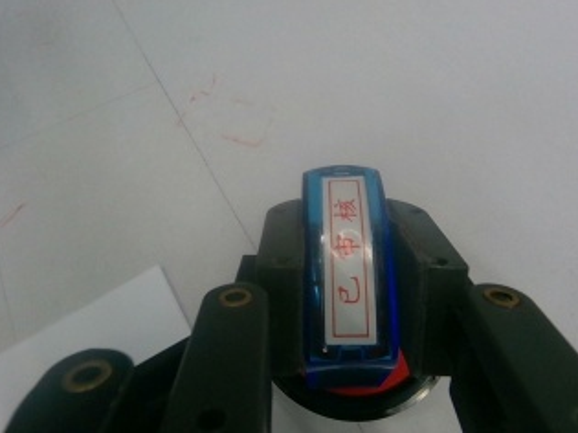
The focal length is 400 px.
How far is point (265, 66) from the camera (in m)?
0.206
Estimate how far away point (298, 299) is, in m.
0.077
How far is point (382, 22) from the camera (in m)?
0.219
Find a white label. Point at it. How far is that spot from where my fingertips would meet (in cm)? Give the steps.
Where the fingertips would meet: pixel (339, 235), depth ≈ 11.2 cm
White label: pixel (347, 239), depth ≈ 8.9 cm
Forward = object depth − fingertip depth = 8.9 − 11.2 = -2.3 cm
Right of the fingertips ≈ 0.0 cm
Down from the fingertips ≈ 0.0 cm
Total distance = √(forward² + right² + down²) = √((-2.3)² + 0.0² + 0.0²) = 2.3 cm
